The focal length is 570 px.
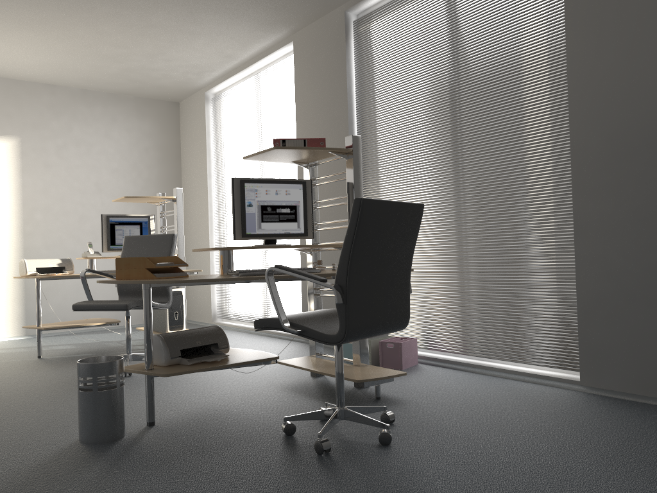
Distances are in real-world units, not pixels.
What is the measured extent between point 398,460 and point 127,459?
1.12m

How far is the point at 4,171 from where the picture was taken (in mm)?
6480

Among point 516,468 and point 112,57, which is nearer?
point 516,468

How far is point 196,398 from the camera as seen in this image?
337 centimetres

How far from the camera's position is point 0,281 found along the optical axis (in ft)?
21.1

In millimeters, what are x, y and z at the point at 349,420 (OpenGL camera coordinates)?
(95, -790, -2579)

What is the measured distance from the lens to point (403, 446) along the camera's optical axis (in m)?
2.42

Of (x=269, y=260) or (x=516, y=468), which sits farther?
(x=269, y=260)

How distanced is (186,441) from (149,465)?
31 centimetres

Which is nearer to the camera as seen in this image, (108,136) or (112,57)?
(112,57)

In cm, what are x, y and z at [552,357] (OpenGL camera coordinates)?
(137, -68, -348)

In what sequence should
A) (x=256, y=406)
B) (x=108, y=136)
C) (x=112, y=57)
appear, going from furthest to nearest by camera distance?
(x=108, y=136)
(x=112, y=57)
(x=256, y=406)

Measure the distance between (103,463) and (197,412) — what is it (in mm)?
772

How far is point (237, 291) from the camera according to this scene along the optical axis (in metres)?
6.66

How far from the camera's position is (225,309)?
6.92 m

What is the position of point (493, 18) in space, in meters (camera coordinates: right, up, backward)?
(1.09, 1.51, -3.78)

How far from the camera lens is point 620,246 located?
10.1 feet

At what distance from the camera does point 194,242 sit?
7474mm

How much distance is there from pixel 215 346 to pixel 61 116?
4953 millimetres

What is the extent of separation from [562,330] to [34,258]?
582 centimetres

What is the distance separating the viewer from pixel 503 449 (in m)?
2.33

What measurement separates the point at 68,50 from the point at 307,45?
2461 mm

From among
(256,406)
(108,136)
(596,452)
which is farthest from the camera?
(108,136)
